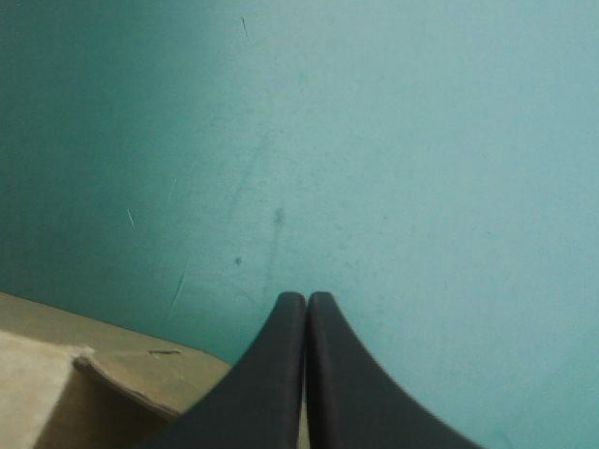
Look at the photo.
Of the box @ (49, 398) and the spot at (299, 8), nearest the camera position is the box @ (49, 398).
The estimated depth of the spot at (175, 190) from the camera is 31 cm.
Seen from the camera, the spot at (317, 224) lies at a depth of 31 cm.
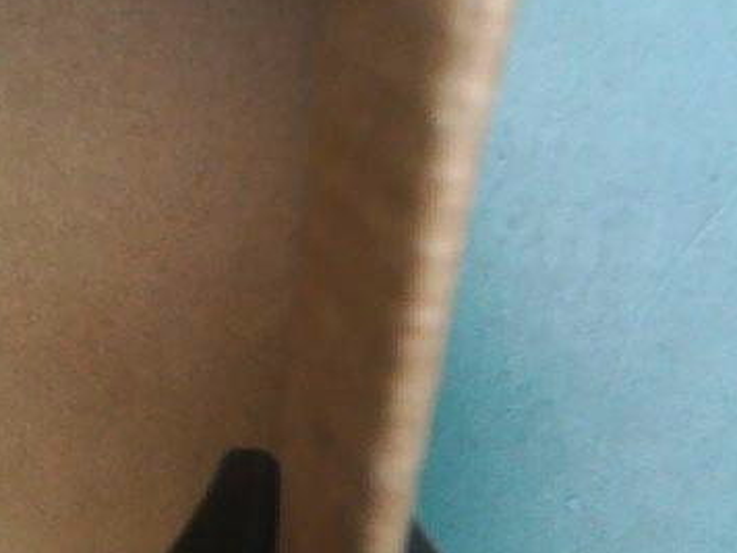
The estimated depth of the spot at (715, 464) from the camera is 27 cm.
Seen from the camera, the spot at (576, 117) lies at a depth of 27 cm.
